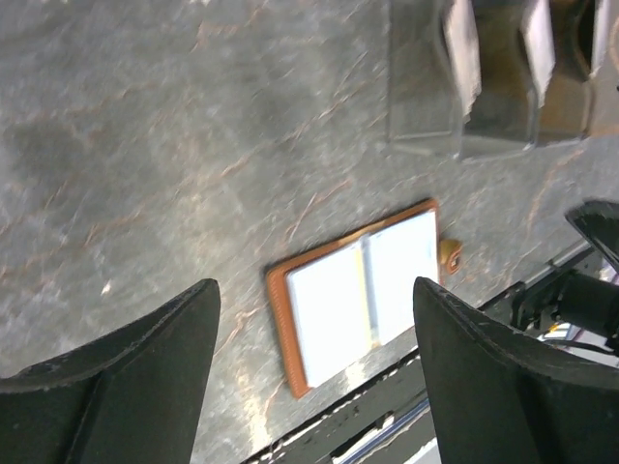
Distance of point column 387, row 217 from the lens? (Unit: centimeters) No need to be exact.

Approx. 31 cm.

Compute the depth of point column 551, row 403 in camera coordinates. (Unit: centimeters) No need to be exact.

Approx. 6 cm.

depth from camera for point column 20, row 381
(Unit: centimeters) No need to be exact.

Approx. 6 cm.

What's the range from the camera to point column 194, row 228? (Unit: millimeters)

Approx. 231 mm.

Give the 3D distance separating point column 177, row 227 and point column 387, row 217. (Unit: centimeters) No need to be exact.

Approx. 16 cm.

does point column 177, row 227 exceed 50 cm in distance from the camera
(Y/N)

N.

